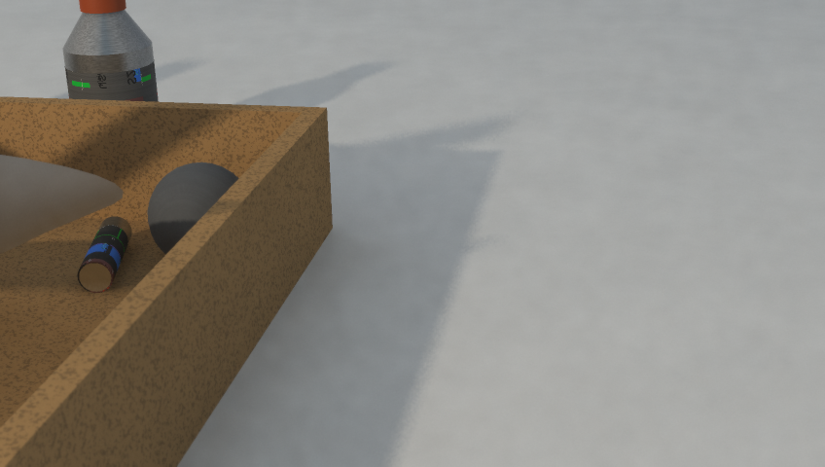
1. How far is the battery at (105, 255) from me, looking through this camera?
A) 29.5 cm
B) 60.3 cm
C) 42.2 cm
B)
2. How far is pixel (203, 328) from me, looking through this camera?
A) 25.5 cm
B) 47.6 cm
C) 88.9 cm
B)
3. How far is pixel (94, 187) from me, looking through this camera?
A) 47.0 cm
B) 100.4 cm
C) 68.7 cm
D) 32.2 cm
A)
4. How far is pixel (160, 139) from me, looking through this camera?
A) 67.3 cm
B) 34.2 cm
A)
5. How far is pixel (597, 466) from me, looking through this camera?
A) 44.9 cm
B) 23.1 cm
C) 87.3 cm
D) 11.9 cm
A)
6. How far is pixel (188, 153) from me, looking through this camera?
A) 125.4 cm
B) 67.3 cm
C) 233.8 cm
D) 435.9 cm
B)
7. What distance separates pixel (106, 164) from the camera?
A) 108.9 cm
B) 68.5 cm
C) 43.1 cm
B)
